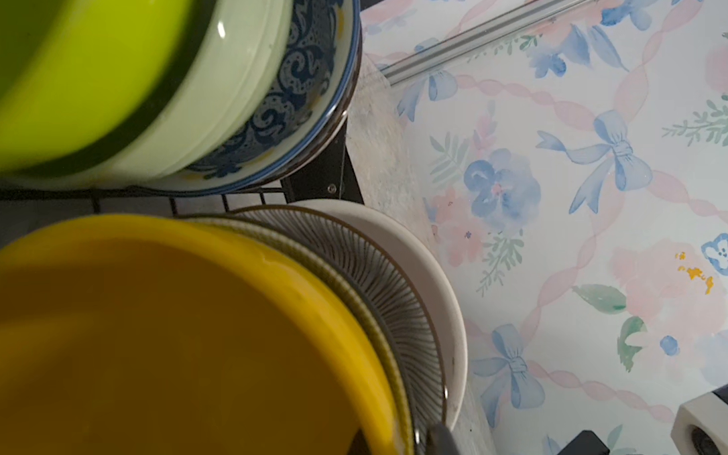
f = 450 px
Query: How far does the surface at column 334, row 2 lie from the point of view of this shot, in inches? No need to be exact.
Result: 6
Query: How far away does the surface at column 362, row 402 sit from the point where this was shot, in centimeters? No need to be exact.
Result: 8
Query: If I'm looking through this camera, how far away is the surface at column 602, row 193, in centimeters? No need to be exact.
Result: 74
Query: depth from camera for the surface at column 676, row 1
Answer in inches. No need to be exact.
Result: 28
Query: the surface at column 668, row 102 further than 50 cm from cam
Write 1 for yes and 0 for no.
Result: 1
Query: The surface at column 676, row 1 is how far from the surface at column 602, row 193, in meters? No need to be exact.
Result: 0.34
